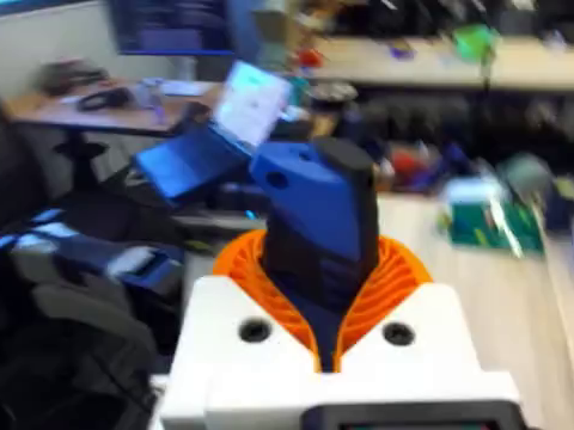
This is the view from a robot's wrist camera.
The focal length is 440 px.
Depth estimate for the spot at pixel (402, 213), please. 91 cm
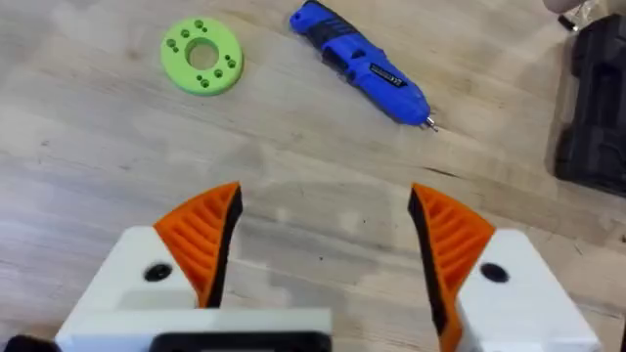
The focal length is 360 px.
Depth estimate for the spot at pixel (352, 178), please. 48 cm
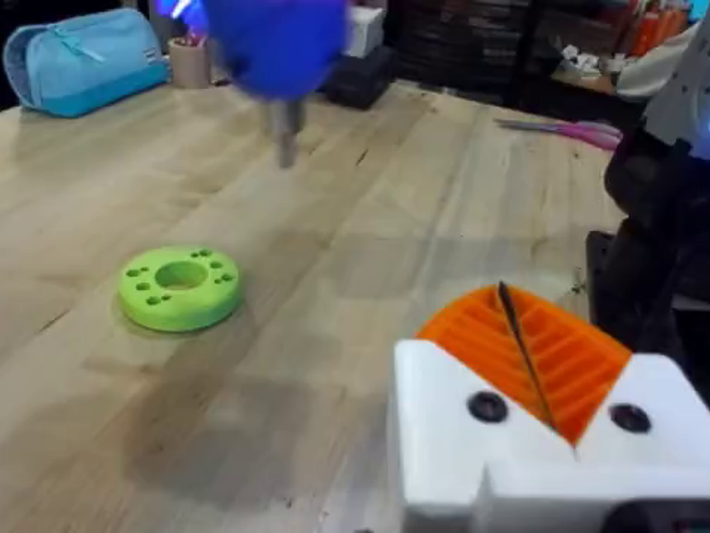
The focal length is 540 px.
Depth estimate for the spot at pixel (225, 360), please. 39 cm
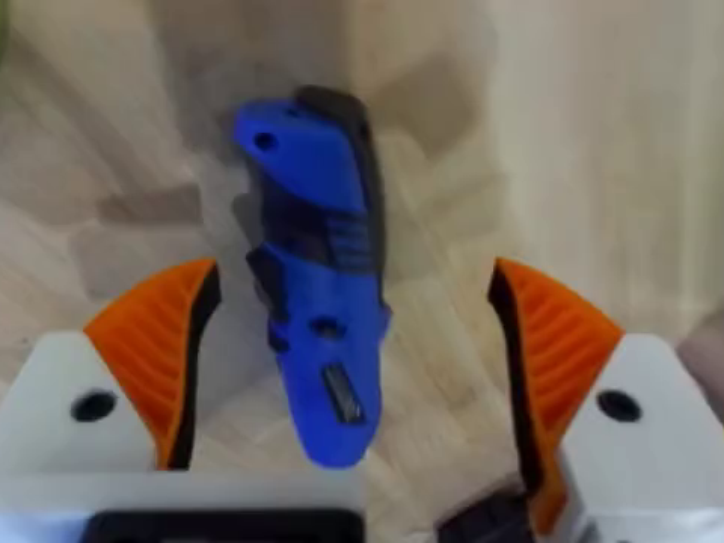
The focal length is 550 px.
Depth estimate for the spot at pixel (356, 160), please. 20 cm
